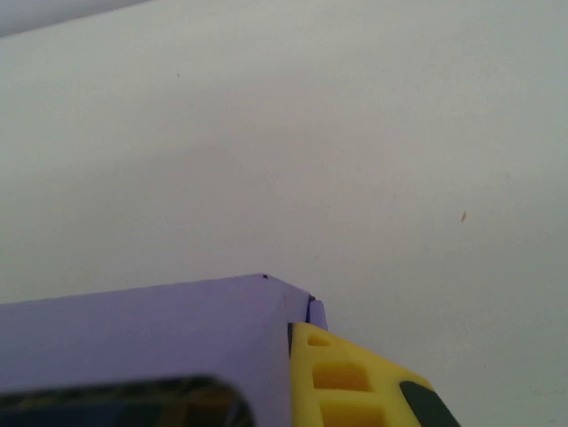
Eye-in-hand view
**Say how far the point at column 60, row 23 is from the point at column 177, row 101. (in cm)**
Around 17.7 centimetres.

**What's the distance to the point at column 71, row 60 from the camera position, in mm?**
Around 303 millimetres.

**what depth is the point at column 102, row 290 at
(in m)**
Around 0.203 metres.

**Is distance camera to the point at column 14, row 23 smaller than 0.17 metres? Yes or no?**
No.

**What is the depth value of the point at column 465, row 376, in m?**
Around 0.157 metres.

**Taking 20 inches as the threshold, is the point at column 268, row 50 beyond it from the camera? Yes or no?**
No.

